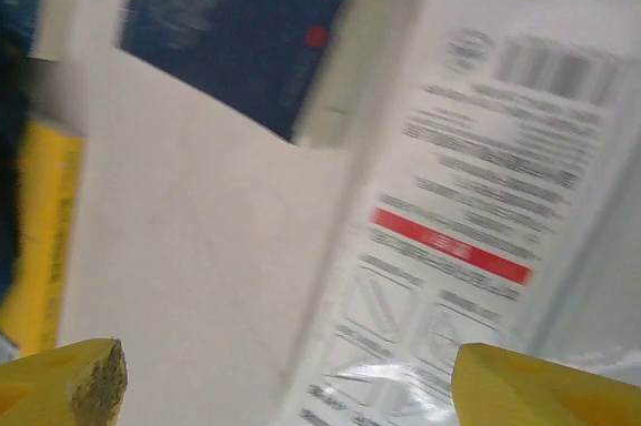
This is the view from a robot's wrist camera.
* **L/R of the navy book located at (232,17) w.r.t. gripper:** Left
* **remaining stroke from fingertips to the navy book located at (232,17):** 125 millimetres
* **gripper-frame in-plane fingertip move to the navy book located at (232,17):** Left 23 millimetres and up 62 millimetres
